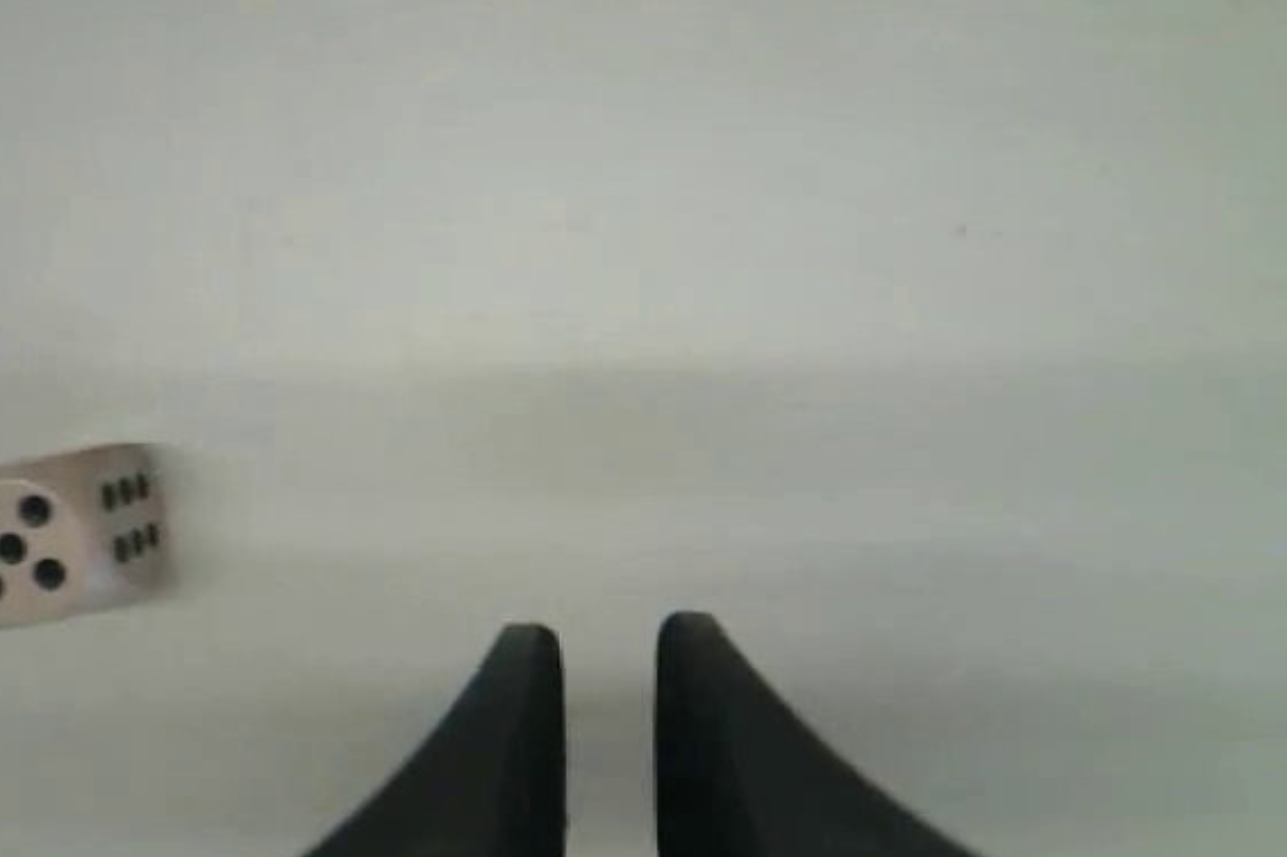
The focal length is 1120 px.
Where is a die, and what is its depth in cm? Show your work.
Pixel: (53, 537)
Opposite edges: (35, 461), (65, 617)
Size in pixels = √((65 − 35)² + (617 − 461)²) = 159 px
Physical size ≈ 2.8 cm
Distance from the camera = focal length × physical size / size in pixels = 1120 × 2.8 / 159 = 19.7 cm
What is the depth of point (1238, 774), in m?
0.21
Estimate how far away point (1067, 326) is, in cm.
20.9
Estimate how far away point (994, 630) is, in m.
0.21
